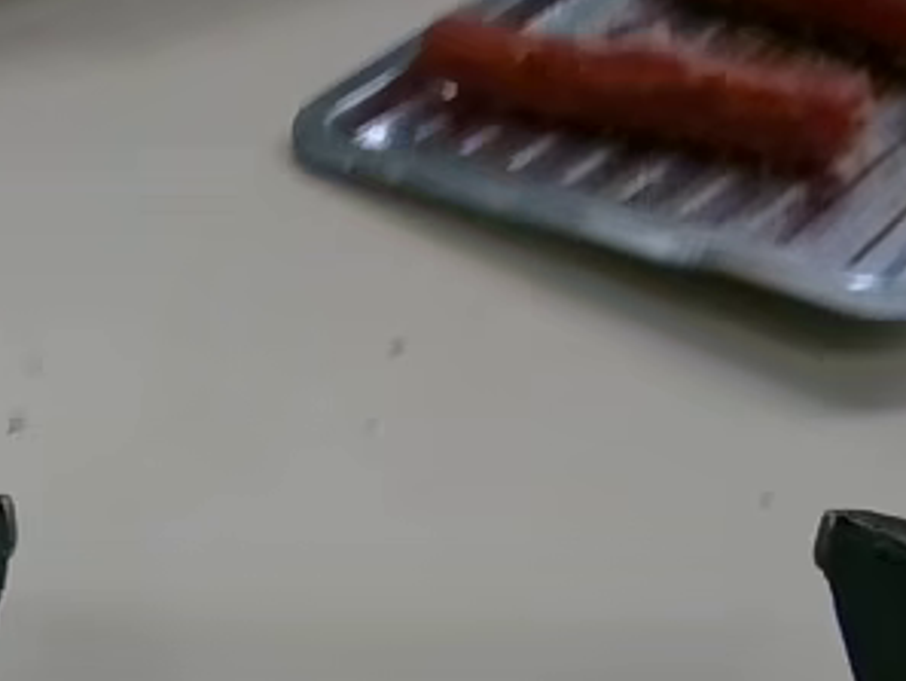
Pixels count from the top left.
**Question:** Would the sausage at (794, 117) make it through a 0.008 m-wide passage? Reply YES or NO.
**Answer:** NO

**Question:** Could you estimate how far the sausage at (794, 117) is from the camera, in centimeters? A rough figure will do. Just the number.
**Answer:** 22

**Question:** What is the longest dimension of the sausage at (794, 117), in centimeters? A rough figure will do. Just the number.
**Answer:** 9

